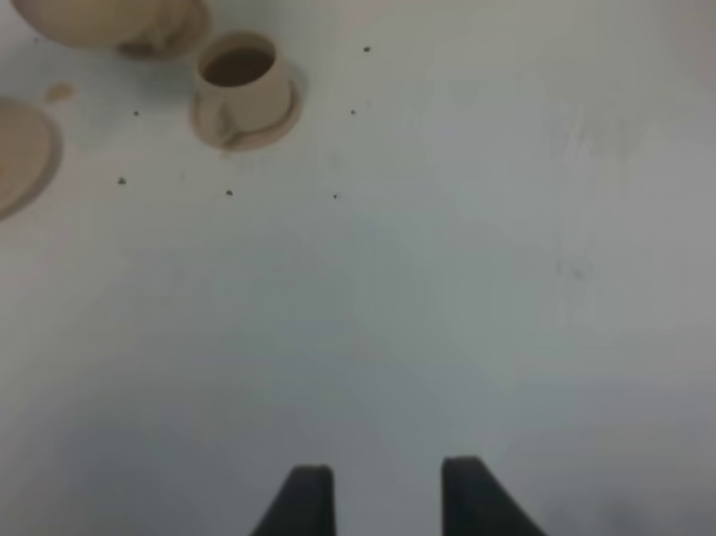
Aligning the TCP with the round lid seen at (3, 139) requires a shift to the left.
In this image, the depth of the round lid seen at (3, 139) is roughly 47.8 cm.
